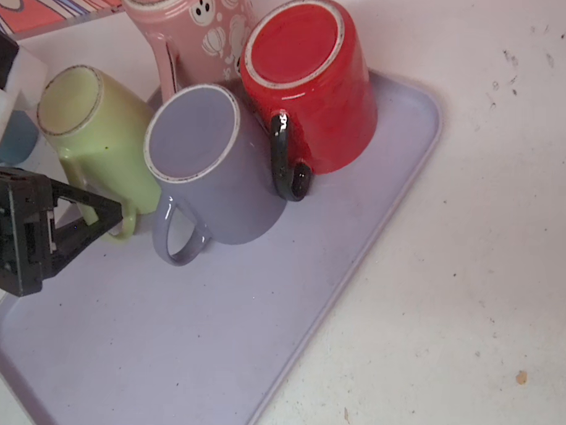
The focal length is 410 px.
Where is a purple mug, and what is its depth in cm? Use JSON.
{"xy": [206, 150], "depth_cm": 27.1}
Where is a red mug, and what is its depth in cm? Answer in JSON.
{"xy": [305, 73], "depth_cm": 26.3}
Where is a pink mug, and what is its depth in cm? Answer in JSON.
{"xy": [185, 1], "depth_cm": 28.0}
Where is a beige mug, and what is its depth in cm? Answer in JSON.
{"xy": [91, 114], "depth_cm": 29.1}
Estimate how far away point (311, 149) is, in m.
0.307
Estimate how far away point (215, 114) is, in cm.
27.7
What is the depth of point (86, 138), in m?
0.297
